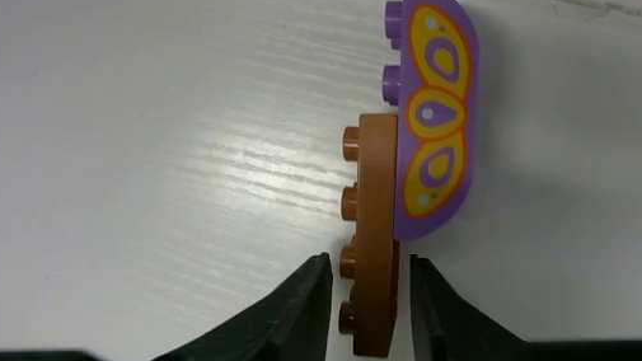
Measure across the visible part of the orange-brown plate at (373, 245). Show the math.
Actual span ≈ 6.3 cm
Edges: (367, 356), (372, 113)
Span in pixels = √((372 - 367)² + (356 - 113)²) = 243 px
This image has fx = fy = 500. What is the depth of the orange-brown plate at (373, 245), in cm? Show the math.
Distance = focal length · actual span / span in pixels = 500 · 6.3 / 243 = 13.0 cm
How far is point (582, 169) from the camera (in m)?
0.149
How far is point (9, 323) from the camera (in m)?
0.174
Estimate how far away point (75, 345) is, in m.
0.173
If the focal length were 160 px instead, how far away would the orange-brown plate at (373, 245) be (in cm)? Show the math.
Distance = focal length · actual span / span in pixels = 160 · 6.3 / 243 = 4.1 cm
